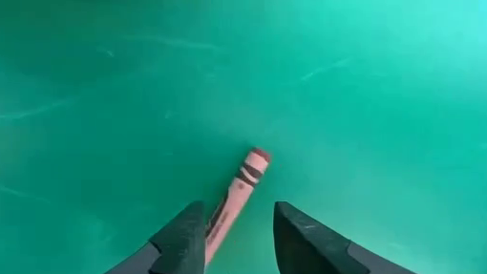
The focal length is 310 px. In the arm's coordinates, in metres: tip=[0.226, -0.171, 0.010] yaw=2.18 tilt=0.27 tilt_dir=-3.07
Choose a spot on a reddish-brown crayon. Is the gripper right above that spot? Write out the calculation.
Reddish-brown crayon: at (238, 188)
Spot straight below the gripper: (238, 207)
Offset right in the picture ≈ 0.000 m
Offset up in the picture ≈ 0.009 m
Picture right, in the arm's axes = (cos(yaw), sin(yaw)) = (cos(2.18), sin(2.18)) = (-0.572, 0.820)
Picture up, in the arm's axes = (-sin(yaw), cos(yaw)) = (-0.820, -0.572)
Move = offset right × picture right + offset up × picture up = 0.000 × (-0.572, 0.820) + 0.009 × (-0.820, -0.572) = (-0.007, -0.005) m
New position = tip + move = (0.226, -0.171) + (-0.007, -0.005) = (0.219, -0.176) m
Length of the move = √((-0.007)² + (-0.005)²) = 0.009 m
Lined up (within 0.02 m)? 0.009 < 0.02, so yes
